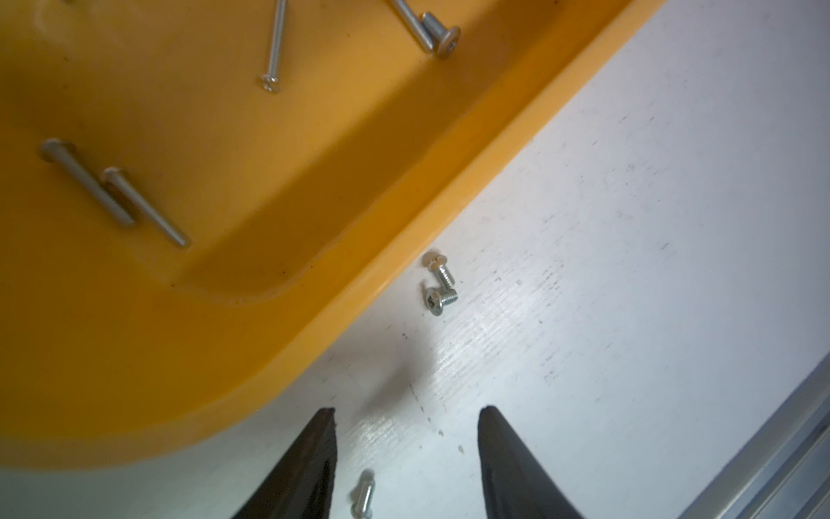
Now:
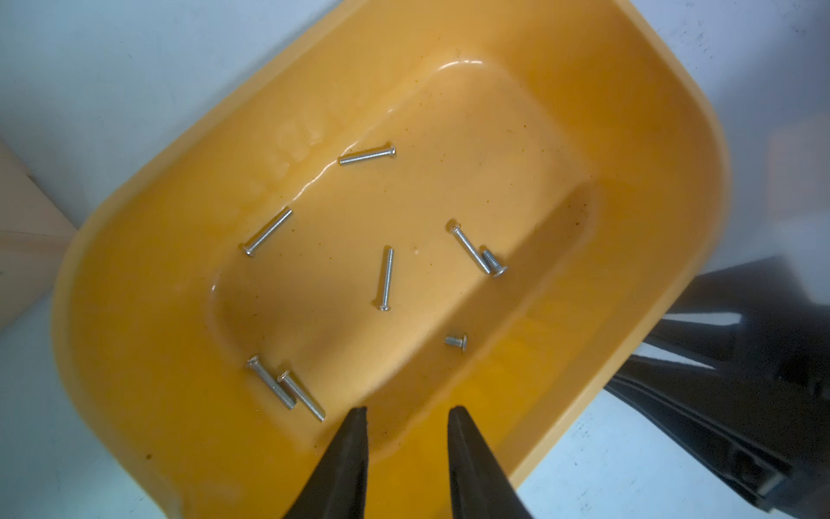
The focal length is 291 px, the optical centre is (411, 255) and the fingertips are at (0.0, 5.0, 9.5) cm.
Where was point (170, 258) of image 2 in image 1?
out of view
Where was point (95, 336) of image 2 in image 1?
out of view
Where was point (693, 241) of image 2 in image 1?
out of view
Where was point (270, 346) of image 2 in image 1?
[93, 139]
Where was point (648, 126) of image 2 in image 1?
out of view
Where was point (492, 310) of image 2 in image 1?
[436, 109]
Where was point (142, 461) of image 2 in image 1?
out of view
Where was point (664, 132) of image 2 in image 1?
out of view
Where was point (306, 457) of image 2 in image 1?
[160, 298]
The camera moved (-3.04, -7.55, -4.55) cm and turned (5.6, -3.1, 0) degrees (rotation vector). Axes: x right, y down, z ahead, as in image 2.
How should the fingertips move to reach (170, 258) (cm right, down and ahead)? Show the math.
In image 1: out of view, so can't triangulate
Depth by eye: about 13.1 cm
Right of the camera = (x - centre x) * depth / focal length = (170 - 411) * 13.1 / 291 = -10.8 cm
Down from the camera = (y - centre y) * depth / focal length = (258 - 255) * 13.1 / 291 = 0.1 cm
From the fingertips = (right, down, depth) - fingertips = (-10.8, 0.1, 13.1) - (0.0, 5.0, 9.5) = (-10.8, -4.9, 3.6) cm
Between the fingers? no
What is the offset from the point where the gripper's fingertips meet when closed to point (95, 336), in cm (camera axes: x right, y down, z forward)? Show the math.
In image 1: out of view, so can't triangulate
Depth by eye: about 10.3 cm
Right of the camera: about -11.2 cm
Down from the camera: about 2.7 cm
From the fingertips = (right, down, depth) - fingertips = (-11.2, 2.7, 10.3) - (0.0, 5.0, 9.5) = (-11.2, -2.3, 0.8) cm
Between the fingers? no
